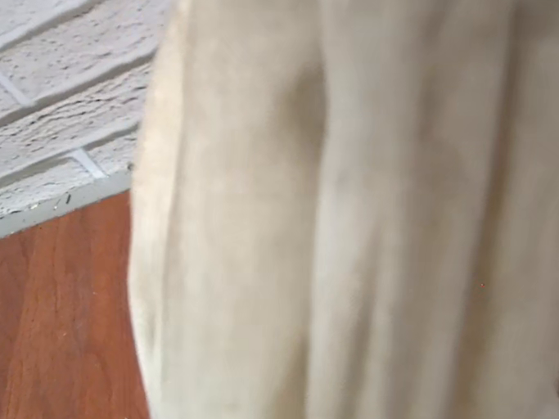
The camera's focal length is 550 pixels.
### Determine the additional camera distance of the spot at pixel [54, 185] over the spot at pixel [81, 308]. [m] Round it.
approximately 0.09 m

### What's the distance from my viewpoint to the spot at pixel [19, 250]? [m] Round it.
approximately 0.43 m

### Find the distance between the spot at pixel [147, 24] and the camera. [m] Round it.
approximately 0.35 m

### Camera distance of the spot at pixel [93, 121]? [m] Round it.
approximately 0.41 m

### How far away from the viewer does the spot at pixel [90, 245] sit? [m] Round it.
approximately 0.39 m

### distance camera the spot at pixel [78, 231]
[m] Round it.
approximately 0.41 m

